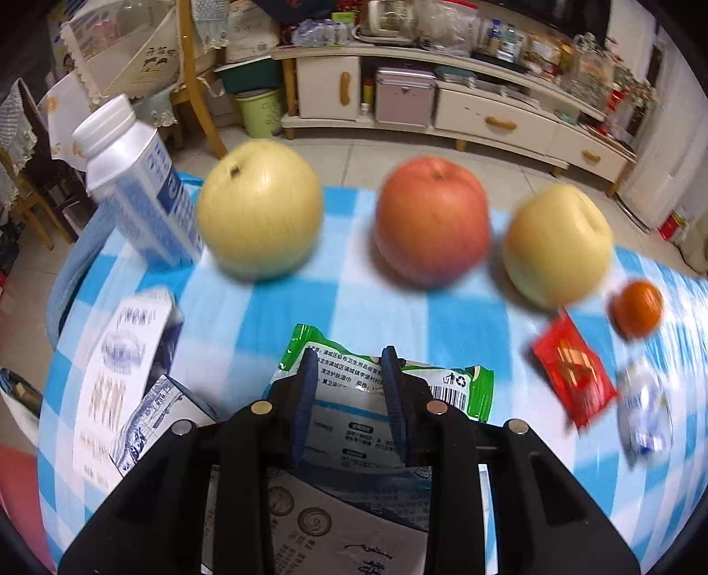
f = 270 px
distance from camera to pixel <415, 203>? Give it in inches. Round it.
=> 5 inches
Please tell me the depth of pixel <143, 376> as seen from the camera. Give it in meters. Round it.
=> 0.11 meters
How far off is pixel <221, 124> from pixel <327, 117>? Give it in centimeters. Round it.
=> 73 centimeters
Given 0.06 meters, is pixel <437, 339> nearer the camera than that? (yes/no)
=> no
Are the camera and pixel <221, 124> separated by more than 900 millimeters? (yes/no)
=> yes
